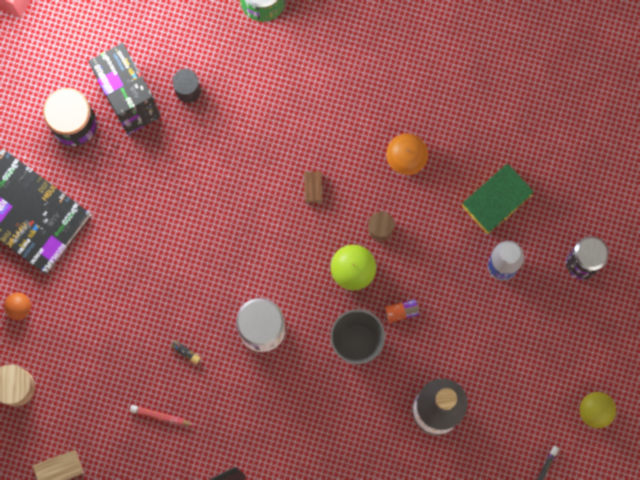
Question: Is the battery near [185, 352] more distant from the camera than 2.3 metres?
Answer: Yes

Question: Estimate how far from the lens the spot at [131, 281] is. Answer in m. Digits only.
Answer: 3.52

Question: How far does the camera sit from the sponge near [497, 198], in m? Digits only.
Answer: 3.51

Question: Can you estimate how far the sponge near [497, 198] is from the bottle near [505, 260], in m? Digits only.
Answer: 0.17

Question: Distance of the can near [587, 257] from the lens, in m? Digits only.
Answer: 3.39

Question: Estimate how far from the lens the bottle near [505, 260] is. Answer in m. Digits only.
Answer: 3.37

